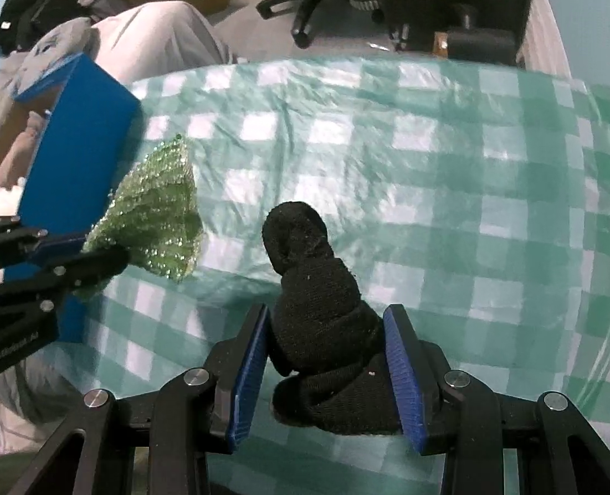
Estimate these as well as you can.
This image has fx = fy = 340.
Depth estimate for pixel (603, 207), please.
(A) 17.1 centimetres
(B) 32.4 centimetres
A
How far into the scene is pixel (126, 346), counting from the camera?
(A) 50.4 centimetres
(B) 27.5 centimetres
(C) 15.0 centimetres
B
Is the blue box @ (74, 148) more remote from the camera than the rolled black sock @ (323, 314)?
(A) Yes
(B) No
A
Is the green cloth @ (157, 209) less than 31 centimetres from the camera?
(A) Yes
(B) No
A
